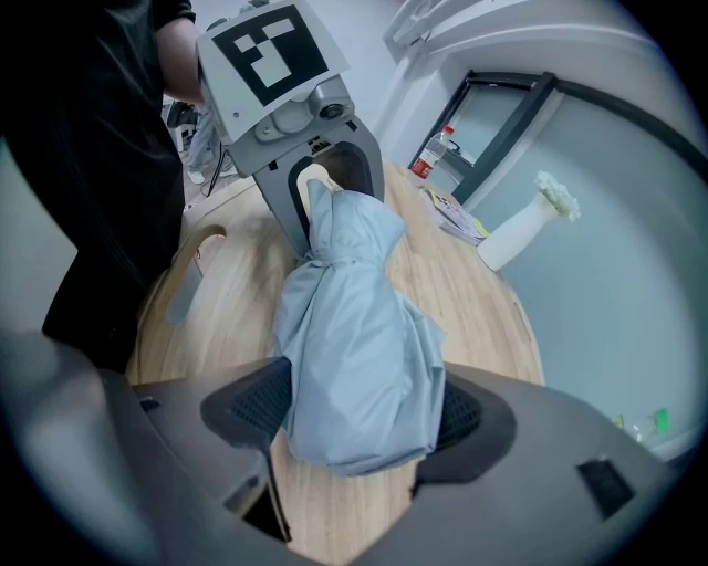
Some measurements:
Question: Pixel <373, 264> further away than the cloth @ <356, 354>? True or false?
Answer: true

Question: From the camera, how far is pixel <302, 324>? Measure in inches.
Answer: 3.5 in

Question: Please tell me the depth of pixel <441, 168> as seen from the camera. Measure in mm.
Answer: 1191 mm

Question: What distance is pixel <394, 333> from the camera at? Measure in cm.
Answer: 7.6 cm

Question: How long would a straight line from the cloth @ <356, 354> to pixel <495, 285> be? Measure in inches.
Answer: 18.3 in

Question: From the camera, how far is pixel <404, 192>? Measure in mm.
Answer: 435 mm

